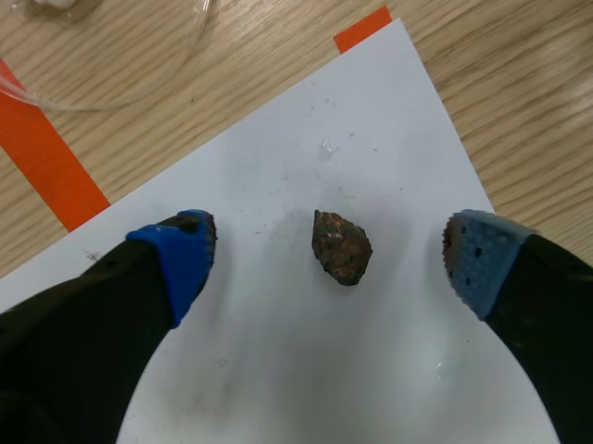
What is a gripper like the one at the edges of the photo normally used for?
It is used to grasp and pick up objects.
I'm wondering how far the paper located at <371, 119> is from the brown mineral located at <341, 247>. In millimeters, please. Tell me briefly.
Straight line: 45 millimeters.
Range to the brown mineral located at <341, 247> in millimeters? Tell me briefly.
Close to 114 millimeters.
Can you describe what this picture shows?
A small, rough brown lump sits on a white sheet between two dark gripper fingers with blue tips, on a wood-grain table with orange strips.
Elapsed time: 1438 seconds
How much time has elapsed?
1438 seconds
Range to the surface at <562, 108> in millimeters? Answer in a sentence.
It's about 123 millimeters away.
What's the z-distance of the surface at <185, 25> from the camera in millimeters? Answer in a sentence.
The camera is 116 millimeters from the surface at <185, 25>.
